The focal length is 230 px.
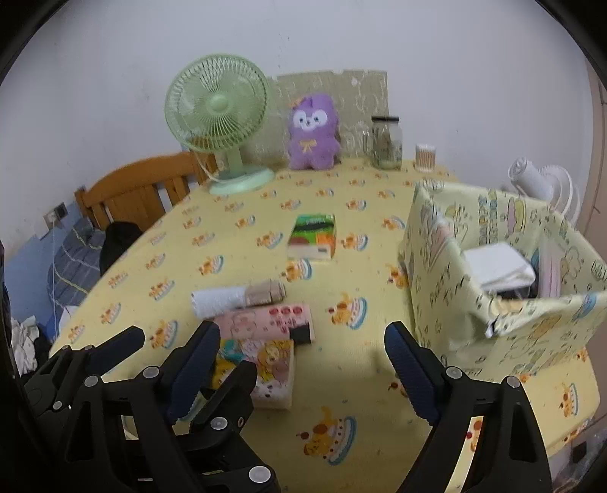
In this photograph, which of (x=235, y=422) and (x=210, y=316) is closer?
(x=235, y=422)

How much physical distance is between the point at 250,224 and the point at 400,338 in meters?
0.320

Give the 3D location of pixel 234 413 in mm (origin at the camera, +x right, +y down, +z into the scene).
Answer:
(-27, 62, 78)

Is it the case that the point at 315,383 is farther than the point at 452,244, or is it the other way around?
the point at 315,383

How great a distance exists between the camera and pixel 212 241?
34.6 centimetres

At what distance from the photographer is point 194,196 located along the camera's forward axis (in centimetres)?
54.1

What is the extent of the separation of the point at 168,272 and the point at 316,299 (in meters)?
0.215

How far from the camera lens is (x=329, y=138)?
53.5 centimetres

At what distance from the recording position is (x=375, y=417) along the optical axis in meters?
0.130

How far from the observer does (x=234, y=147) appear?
444 mm

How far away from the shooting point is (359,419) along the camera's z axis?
131mm

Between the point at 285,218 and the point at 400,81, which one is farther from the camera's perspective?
the point at 400,81

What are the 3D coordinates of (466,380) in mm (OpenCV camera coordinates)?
(59, 43, 61)

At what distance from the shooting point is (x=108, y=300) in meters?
0.256

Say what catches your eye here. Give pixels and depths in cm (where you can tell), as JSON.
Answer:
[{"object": "cartoon-print tissue pack", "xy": [266, 368], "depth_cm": 14.8}, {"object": "white fan", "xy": [543, 186]}, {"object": "green tissue pack", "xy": [313, 237], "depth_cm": 27.4}, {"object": "yellow fabric box", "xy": [474, 288], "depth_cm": 8.6}, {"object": "pink pack", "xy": [266, 321], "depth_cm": 20.0}]

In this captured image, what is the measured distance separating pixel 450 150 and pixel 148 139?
104.7 centimetres

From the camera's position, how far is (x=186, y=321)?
0.221 meters

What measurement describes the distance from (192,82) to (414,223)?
45.4 cm
